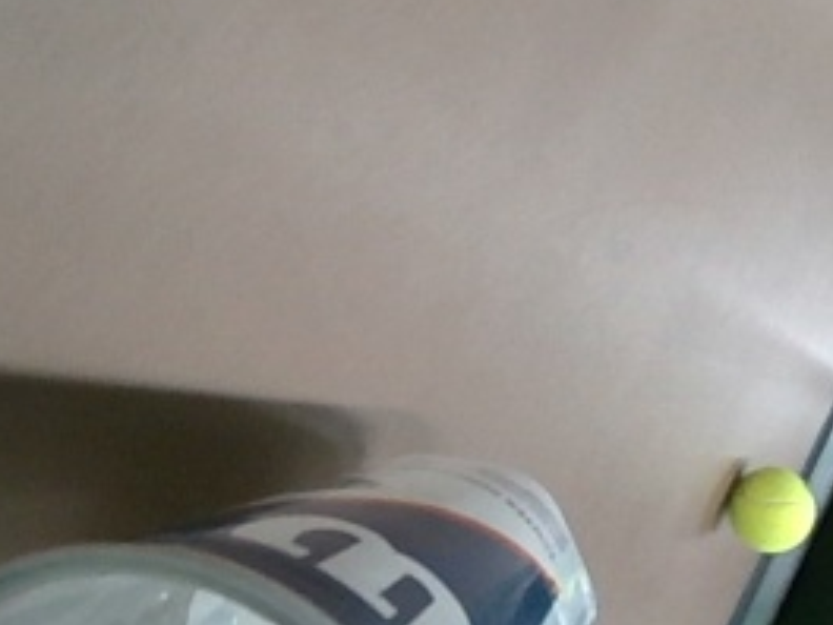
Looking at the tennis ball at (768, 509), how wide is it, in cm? 7.0 cm.
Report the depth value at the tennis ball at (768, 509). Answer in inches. 39.6 in.
